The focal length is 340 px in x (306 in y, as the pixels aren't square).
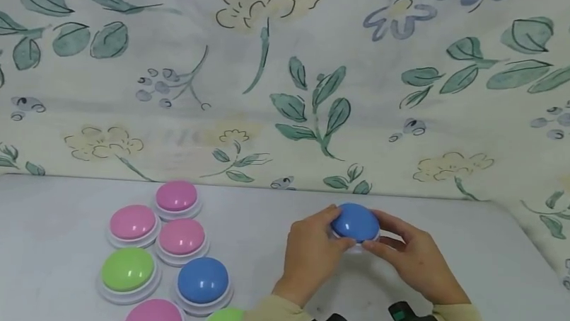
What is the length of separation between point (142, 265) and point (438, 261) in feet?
1.339

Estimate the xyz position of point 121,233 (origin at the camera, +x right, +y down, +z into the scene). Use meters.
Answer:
(-0.265, 0.131, 0.536)

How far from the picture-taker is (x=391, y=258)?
50.0cm

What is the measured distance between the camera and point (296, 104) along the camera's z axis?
0.532 metres

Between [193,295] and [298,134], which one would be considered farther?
[298,134]

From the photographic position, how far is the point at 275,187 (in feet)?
2.226

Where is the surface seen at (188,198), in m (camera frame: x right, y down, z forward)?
(-0.174, 0.075, 0.604)

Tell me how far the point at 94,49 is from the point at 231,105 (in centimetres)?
21.2

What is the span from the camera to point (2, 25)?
383 millimetres

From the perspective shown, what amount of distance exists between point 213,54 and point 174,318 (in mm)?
394

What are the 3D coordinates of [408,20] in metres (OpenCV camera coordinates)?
(0.163, -0.206, 0.465)

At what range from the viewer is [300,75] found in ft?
1.630

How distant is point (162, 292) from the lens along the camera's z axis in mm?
484

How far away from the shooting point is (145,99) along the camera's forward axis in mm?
508

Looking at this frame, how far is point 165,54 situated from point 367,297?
48.9 centimetres

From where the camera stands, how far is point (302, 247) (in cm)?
44.9

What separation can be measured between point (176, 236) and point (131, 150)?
186mm

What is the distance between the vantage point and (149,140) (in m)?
0.570

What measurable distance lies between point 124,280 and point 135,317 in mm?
72
